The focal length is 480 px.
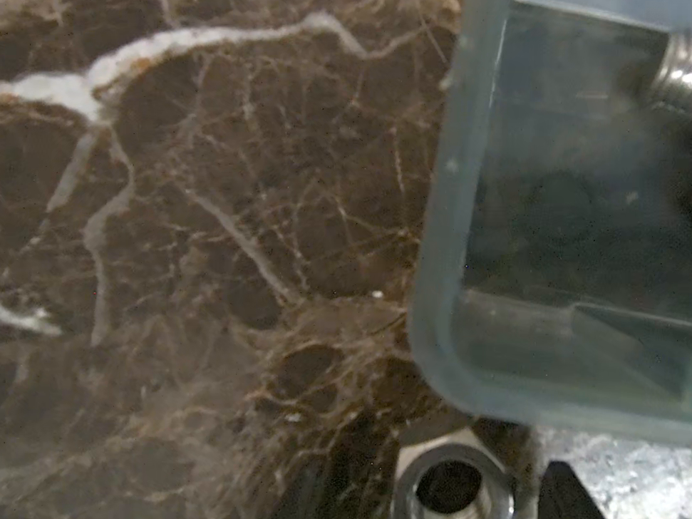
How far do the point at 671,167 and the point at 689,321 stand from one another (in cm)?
3.1

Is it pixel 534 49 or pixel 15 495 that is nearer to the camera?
pixel 534 49

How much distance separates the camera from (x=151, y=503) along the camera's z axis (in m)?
0.11

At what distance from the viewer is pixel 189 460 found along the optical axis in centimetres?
11.2

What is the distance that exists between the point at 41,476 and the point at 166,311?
0.04 meters

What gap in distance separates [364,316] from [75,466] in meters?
0.07

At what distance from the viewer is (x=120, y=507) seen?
115 mm

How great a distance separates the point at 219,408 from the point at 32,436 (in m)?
0.04

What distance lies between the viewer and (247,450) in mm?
110

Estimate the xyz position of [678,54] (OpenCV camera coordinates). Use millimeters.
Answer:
(62, -36, 77)

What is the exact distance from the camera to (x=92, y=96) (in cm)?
11.2

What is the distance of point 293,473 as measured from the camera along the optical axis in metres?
0.11

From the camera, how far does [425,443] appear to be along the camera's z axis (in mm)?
96

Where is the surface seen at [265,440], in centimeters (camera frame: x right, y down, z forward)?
(-1.6, 3.5, 11.0)

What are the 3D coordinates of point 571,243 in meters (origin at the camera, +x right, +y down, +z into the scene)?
(0.048, -0.003, 0.096)

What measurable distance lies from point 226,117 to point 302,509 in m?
0.07

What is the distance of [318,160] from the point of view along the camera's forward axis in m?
0.10

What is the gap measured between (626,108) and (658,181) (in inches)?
0.64

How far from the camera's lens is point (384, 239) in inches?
4.09

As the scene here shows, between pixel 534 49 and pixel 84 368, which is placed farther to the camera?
pixel 84 368
